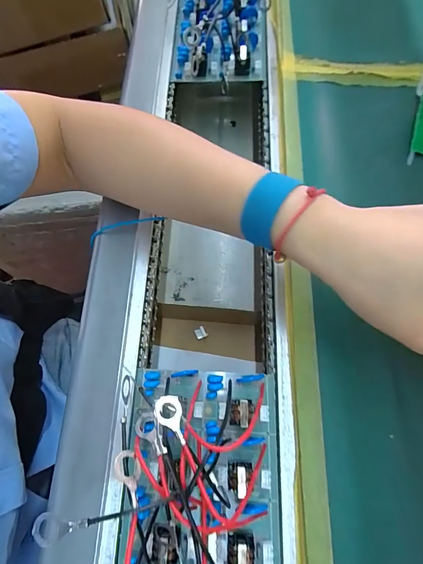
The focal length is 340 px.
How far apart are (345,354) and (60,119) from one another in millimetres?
265

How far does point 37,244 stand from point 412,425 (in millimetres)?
689

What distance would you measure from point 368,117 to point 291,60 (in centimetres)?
9.5

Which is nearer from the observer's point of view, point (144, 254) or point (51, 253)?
point (144, 254)

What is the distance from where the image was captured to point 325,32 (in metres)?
0.496

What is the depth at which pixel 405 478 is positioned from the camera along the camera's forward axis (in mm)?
234

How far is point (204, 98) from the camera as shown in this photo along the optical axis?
51.8cm

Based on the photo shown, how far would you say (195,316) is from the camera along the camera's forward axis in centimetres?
35.5

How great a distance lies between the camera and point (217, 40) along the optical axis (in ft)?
1.200

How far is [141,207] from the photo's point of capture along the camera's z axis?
0.856 feet

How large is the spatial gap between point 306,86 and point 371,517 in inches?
14.43

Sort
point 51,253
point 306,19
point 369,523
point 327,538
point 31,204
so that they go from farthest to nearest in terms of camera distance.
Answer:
1. point 51,253
2. point 31,204
3. point 306,19
4. point 369,523
5. point 327,538

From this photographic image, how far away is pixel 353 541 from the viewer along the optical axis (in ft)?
0.737

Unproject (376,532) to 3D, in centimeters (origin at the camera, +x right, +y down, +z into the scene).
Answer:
(10.5, 16.2, 22.5)

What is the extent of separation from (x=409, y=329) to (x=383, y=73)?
29.9cm

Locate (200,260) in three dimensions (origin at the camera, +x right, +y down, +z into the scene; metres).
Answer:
(-0.016, -0.025, 0.395)

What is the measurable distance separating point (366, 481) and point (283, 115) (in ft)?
1.009

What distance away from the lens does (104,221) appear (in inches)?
10.80

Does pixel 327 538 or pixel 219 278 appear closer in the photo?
pixel 327 538

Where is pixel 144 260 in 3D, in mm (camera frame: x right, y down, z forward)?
(-59, -18, 282)

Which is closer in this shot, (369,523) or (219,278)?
(369,523)

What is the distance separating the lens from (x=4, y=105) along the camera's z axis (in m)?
0.199

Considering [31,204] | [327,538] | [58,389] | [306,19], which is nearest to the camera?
[327,538]
